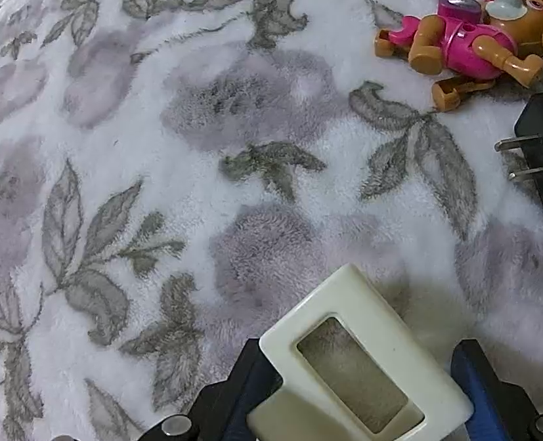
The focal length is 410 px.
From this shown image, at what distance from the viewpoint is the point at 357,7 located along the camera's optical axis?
15.9 centimetres

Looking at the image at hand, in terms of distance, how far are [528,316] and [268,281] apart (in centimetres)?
8.5

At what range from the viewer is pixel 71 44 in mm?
190

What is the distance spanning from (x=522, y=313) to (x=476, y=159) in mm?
56

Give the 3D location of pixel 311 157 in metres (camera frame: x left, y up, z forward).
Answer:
(-0.013, 0.022, 0.138)

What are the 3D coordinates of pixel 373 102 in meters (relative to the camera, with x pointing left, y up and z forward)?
(-0.036, 0.044, 0.141)

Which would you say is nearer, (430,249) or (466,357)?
(466,357)

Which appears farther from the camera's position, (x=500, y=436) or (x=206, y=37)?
(x=206, y=37)

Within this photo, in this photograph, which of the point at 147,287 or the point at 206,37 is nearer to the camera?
the point at 147,287

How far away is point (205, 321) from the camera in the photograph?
12.7cm

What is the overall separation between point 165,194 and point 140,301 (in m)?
0.04

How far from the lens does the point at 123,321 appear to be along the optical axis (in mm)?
133

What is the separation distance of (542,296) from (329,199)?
0.08m

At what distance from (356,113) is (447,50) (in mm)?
40

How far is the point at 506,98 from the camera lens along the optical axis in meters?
0.13

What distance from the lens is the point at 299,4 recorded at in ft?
0.54

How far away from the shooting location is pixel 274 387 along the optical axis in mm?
105

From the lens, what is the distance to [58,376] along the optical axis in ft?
0.43

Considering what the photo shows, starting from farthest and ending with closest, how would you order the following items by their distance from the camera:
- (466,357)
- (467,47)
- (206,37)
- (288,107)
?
1. (206,37)
2. (288,107)
3. (467,47)
4. (466,357)

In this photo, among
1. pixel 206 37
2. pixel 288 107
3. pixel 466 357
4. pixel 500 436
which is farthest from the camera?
pixel 206 37

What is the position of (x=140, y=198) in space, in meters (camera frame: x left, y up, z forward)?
(0.050, 0.009, 0.147)

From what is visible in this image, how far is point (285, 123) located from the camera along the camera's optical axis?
0.14 metres

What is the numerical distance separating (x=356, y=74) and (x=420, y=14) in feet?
0.15
